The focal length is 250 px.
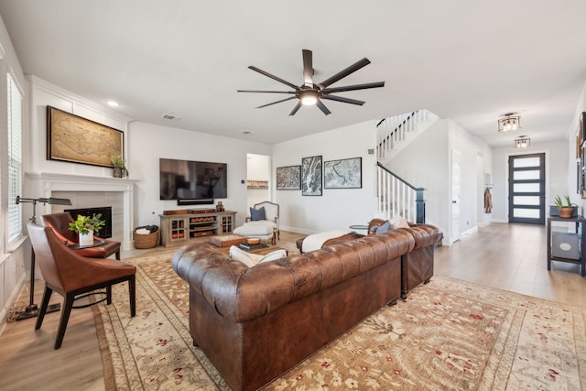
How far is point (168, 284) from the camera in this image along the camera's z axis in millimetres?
3064

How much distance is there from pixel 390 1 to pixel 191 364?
9.87ft

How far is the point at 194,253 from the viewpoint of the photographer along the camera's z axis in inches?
68.0

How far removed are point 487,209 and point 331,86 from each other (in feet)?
24.3

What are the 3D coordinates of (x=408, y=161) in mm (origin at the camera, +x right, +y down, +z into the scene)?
(2699, -789, 5871)

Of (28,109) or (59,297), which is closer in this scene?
(59,297)

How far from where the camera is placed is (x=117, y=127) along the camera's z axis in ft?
15.8

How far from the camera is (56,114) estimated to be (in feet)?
11.9

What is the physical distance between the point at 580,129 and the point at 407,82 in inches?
109

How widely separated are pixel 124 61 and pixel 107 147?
7.55 ft

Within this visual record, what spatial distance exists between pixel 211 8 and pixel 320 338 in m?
2.66

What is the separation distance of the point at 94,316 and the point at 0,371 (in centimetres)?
69

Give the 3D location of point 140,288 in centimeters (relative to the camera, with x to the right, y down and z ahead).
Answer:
(-177, 109, 293)

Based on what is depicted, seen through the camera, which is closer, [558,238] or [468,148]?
[558,238]

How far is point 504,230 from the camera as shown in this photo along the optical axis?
7.03m

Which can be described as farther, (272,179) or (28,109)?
(272,179)

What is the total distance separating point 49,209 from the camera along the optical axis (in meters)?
3.67

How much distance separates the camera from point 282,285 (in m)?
1.34

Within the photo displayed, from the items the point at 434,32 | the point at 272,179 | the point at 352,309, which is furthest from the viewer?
the point at 272,179

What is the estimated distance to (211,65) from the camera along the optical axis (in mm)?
2941

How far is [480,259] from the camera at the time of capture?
13.4 feet

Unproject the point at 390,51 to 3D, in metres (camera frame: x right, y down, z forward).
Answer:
(1.02, -1.50, 2.64)

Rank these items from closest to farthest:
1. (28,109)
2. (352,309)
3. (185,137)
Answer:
(352,309) < (28,109) < (185,137)
